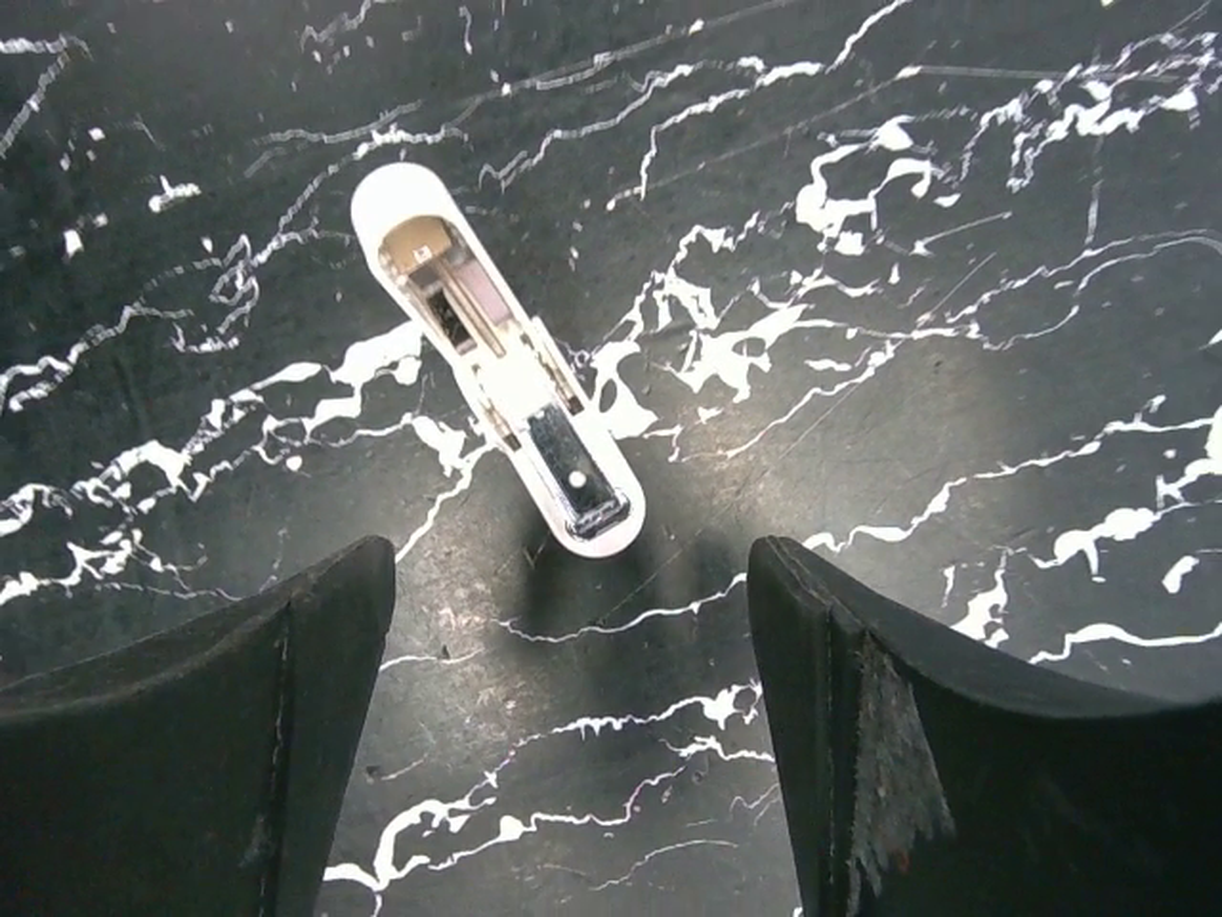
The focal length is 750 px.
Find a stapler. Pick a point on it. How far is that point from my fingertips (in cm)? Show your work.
Where the fingertips would meet: at (571, 550), depth ≈ 14.9 cm
Stapler: at (426, 256), depth ≈ 15.7 cm
Forward = object depth − fingertip depth = 15.7 − 14.9 = 0.8 cm
Right of the fingertips ≈ -3.1 cm
Down from the fingertips ≈ -6.0 cm
Distance = √(forward² + right² + down²) = √(0.8² + (-3.1)² + (-6.0)²) = 6.8 cm
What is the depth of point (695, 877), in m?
0.210
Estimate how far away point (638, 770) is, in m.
0.212
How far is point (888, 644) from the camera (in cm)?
8.8
